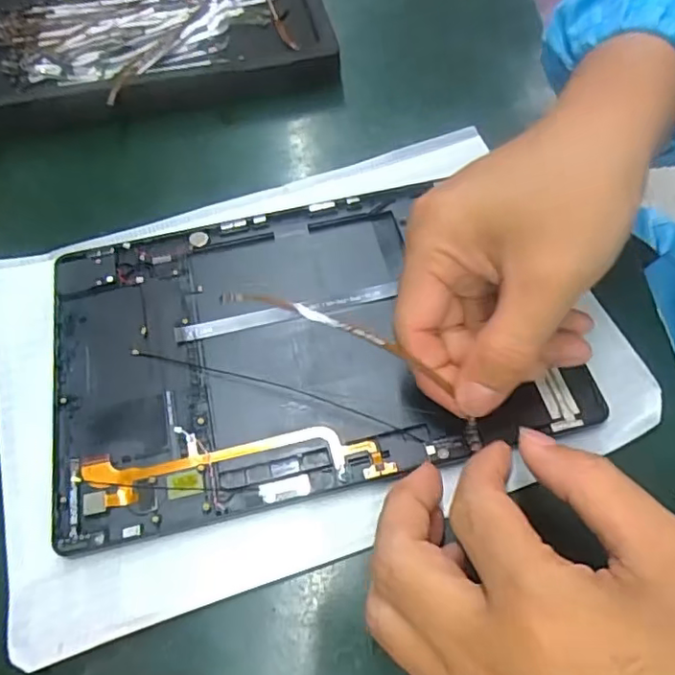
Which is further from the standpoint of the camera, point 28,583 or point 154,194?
point 154,194

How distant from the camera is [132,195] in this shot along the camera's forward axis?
0.349m

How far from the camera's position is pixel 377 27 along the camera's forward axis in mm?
431

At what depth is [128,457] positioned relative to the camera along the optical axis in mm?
255

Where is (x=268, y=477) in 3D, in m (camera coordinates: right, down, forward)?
(-0.029, 0.059, 0.248)

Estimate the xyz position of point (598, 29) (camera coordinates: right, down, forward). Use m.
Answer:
(0.110, -0.130, 0.250)

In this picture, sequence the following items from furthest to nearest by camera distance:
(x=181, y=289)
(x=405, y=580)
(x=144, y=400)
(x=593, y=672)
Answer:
1. (x=181, y=289)
2. (x=144, y=400)
3. (x=405, y=580)
4. (x=593, y=672)

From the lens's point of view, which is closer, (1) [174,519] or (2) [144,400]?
(1) [174,519]

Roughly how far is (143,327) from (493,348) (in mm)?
165

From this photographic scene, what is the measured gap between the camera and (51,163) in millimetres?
351

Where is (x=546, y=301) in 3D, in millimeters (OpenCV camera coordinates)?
(75, -13, 212)

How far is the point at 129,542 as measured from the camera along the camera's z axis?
236 millimetres

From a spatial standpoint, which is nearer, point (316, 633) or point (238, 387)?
point (316, 633)

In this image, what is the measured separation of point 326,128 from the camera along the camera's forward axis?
1.190 feet

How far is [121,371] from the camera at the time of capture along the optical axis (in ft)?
0.907

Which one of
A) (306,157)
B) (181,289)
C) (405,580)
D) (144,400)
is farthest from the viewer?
(306,157)

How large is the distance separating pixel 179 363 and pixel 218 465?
5.4 centimetres

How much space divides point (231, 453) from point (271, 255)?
4.32 inches

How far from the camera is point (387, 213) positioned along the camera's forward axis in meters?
0.321

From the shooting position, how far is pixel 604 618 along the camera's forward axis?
15.3 centimetres

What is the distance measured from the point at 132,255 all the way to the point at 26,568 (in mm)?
154

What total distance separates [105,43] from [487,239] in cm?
29.7

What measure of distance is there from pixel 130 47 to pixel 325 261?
0.667ft
